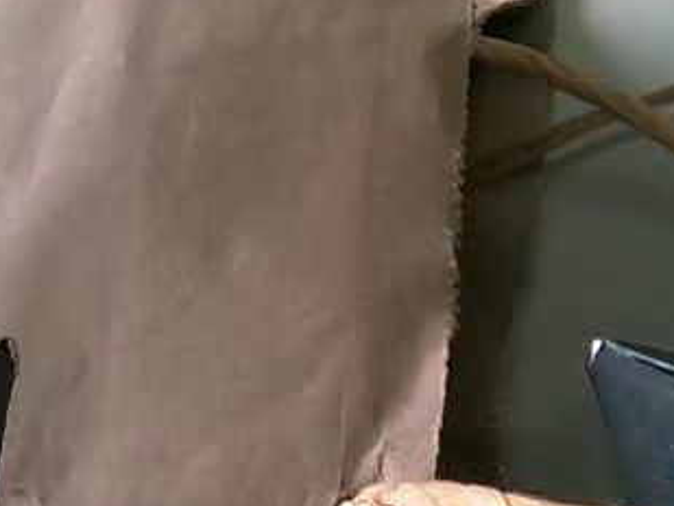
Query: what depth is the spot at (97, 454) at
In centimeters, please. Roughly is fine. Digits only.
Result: 12
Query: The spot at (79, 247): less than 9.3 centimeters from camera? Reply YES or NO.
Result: NO.
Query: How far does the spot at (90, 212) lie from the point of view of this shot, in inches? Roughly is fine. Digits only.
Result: 6
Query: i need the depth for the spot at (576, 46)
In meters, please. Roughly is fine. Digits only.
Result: 0.16
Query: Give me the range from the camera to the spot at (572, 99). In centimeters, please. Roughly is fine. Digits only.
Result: 15
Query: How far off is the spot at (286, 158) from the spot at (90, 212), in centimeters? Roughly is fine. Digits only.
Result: 3
